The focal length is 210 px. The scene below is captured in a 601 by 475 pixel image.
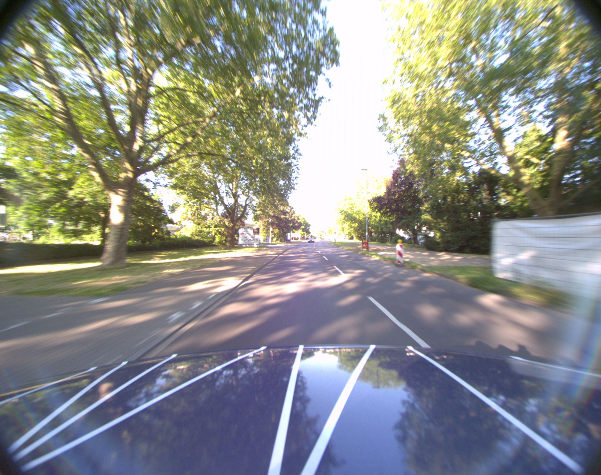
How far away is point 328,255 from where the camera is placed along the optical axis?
16.0 metres

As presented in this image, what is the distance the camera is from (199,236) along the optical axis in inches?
1200

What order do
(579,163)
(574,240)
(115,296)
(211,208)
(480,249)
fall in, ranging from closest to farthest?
1. (574,240)
2. (115,296)
3. (579,163)
4. (480,249)
5. (211,208)

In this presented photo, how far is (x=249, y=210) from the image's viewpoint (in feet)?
111

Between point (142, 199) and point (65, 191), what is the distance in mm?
4861

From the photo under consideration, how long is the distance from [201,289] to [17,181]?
554 inches

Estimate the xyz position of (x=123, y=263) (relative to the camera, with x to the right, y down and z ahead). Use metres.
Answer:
(-8.89, 1.20, 10.52)

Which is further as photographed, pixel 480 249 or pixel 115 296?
pixel 480 249

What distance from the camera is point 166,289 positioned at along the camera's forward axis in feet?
21.9

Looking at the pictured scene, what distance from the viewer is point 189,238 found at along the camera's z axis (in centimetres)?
2939

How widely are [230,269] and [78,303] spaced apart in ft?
19.1

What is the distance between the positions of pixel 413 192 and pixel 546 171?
58.1 feet

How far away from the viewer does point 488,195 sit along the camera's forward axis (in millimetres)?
21119

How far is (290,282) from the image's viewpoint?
26.1ft

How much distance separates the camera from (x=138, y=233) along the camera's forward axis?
20.3 metres

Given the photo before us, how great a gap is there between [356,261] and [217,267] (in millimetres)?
7754

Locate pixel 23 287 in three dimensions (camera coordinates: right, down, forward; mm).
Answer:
(-9069, 1531, 6875)

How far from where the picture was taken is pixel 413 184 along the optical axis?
27.5m

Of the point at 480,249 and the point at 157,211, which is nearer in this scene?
the point at 480,249

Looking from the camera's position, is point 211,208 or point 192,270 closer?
point 192,270

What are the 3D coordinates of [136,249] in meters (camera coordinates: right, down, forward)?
(-15.53, 0.93, 19.84)

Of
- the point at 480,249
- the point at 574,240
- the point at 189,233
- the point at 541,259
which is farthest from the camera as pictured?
the point at 189,233

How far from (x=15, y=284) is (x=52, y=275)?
1710 mm
